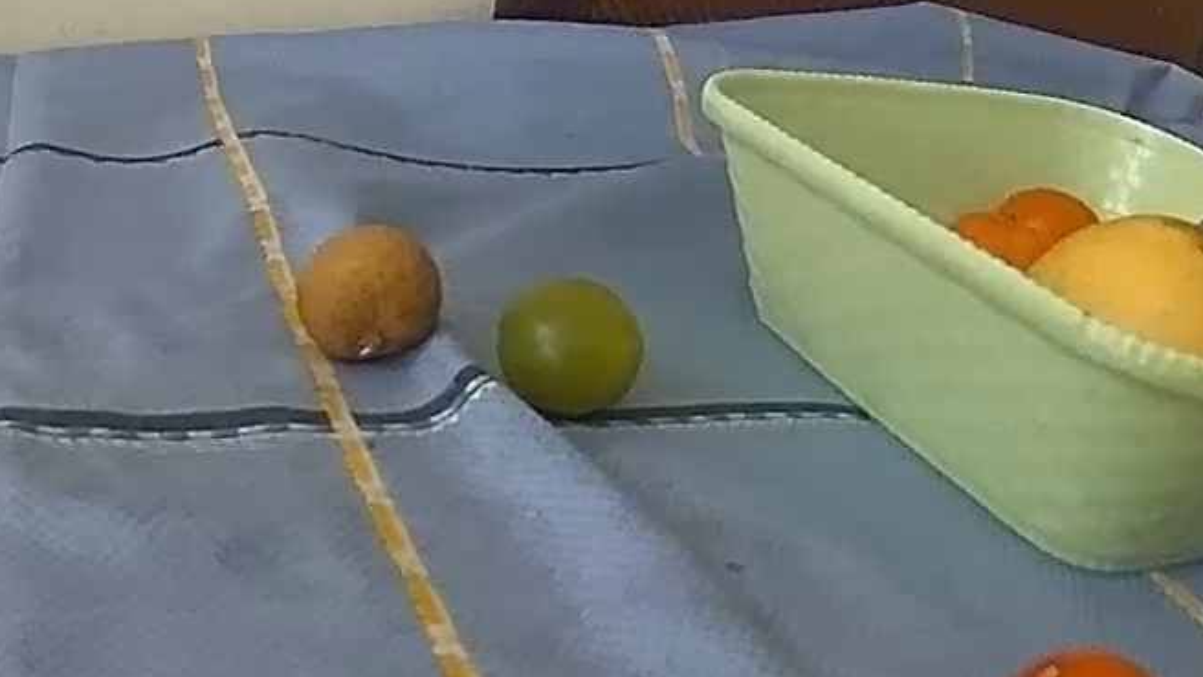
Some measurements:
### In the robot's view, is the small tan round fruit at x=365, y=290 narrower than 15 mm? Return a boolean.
False

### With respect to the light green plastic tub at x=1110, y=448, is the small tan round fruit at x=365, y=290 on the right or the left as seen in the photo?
left

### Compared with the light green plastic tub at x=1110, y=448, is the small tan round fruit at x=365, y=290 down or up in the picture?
up

